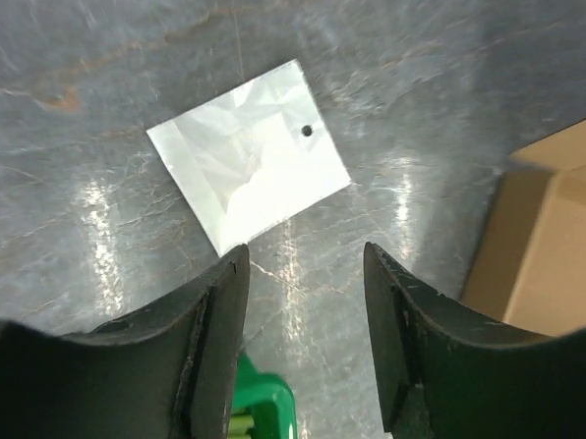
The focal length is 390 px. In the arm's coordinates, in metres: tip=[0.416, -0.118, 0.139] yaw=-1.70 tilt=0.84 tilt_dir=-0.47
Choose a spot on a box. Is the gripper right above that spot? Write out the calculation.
Box: pixel (544, 276)
Going straight down, the gripper lands at: (244, 217)
Offset right in the picture ≈ 0.297 m
Offset up in the picture ≈ -0.075 m
Picture right, in the arm's axes = (cos(yaw), sin(yaw)) = (cos(-1.70), sin(-1.70)) = (-0.129, -0.992)
Picture up, in the arm's axes = (-sin(yaw), cos(yaw)) = (0.992, -0.129)
Move = offset right × picture right + offset up × picture up = 0.297 × (-0.129, -0.992) + (-0.075) × (0.992, -0.129) = (-0.113, -0.285) m
Goal = tip + move = (0.416, -0.118) + (-0.113, -0.285) = (0.303, -0.403) m
Distance to move = √((-0.113)² + (-0.285)²) = 0.307 m
Lined up (within 0.02 m)? 0.307 ≥ 0.02, so no
